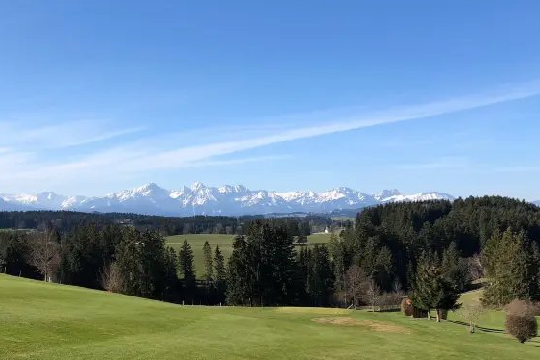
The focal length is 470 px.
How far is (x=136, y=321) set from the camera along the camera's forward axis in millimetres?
26615

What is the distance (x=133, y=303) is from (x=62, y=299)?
22.6ft

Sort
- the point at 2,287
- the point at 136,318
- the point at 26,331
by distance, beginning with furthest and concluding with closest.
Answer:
the point at 2,287
the point at 136,318
the point at 26,331

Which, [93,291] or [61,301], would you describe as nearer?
[61,301]

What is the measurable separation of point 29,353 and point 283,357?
35.7ft

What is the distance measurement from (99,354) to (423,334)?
26872 millimetres

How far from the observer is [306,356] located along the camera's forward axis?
71.3ft

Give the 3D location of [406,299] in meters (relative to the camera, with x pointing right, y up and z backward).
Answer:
(22.24, -19.83, -76.82)

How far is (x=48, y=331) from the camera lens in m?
19.2

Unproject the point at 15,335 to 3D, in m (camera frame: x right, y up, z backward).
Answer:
(-10.13, -6.18, -17.38)

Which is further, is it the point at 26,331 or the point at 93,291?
the point at 93,291

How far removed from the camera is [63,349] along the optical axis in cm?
1641

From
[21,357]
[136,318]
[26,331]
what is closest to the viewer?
[21,357]

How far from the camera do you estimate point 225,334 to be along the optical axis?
2626cm

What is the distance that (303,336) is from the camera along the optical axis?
29.5 m

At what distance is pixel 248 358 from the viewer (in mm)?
19448

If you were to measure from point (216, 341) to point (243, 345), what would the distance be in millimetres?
1442

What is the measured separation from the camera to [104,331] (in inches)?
855

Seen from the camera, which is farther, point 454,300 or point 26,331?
point 454,300

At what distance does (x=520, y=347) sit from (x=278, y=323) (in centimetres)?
1706

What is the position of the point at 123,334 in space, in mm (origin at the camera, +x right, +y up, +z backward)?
(-7218, -7599, -21843)

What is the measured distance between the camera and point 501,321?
6603 centimetres

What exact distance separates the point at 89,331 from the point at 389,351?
626 inches
